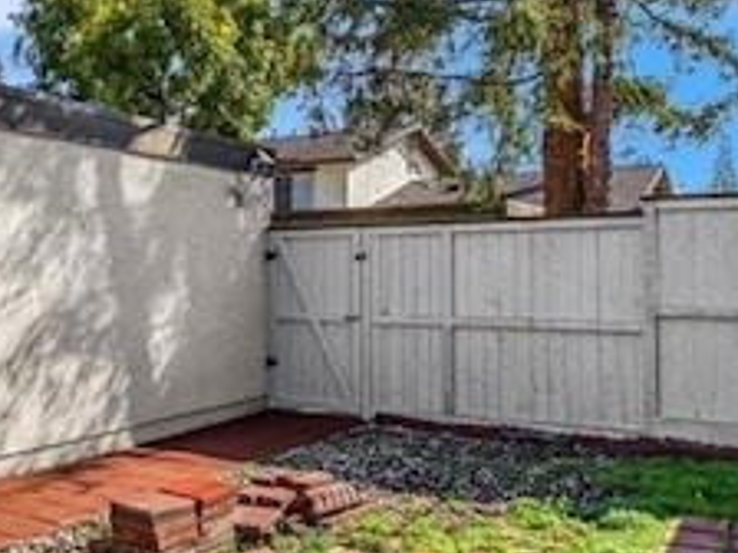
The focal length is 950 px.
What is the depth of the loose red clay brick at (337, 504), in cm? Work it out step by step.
Edges: (296, 511), (364, 487)
Real size ≈ 41.2 cm
Size in the image = √((364 − 296)² + (511 − 487)²) = 72 px
Depth = focal length × real size / size in the image = 950 × 41.2 / 72 = 543.6 cm
